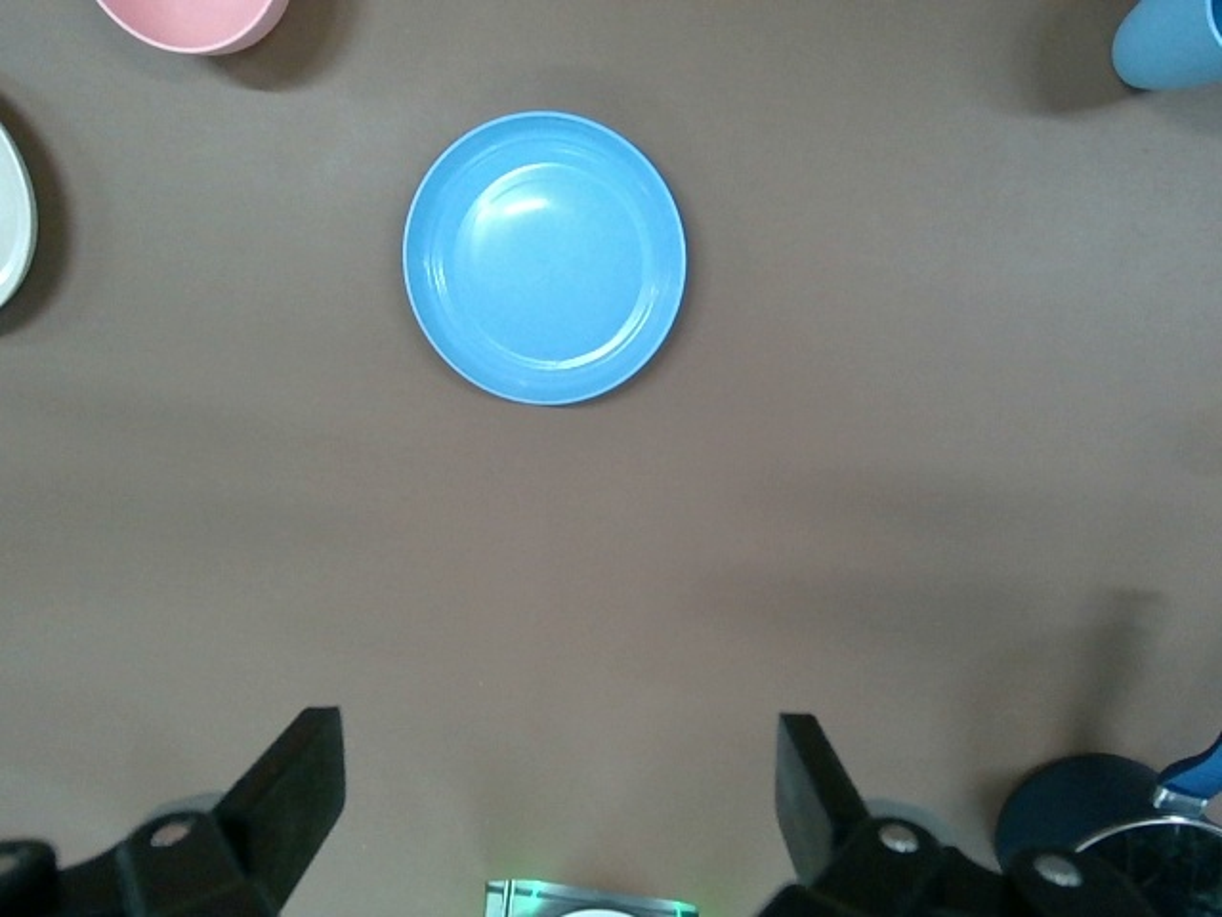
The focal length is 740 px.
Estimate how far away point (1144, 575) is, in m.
0.576
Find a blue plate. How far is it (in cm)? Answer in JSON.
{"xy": [545, 258], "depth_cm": 53.5}
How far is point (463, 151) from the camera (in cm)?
50.9
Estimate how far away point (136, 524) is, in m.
0.603
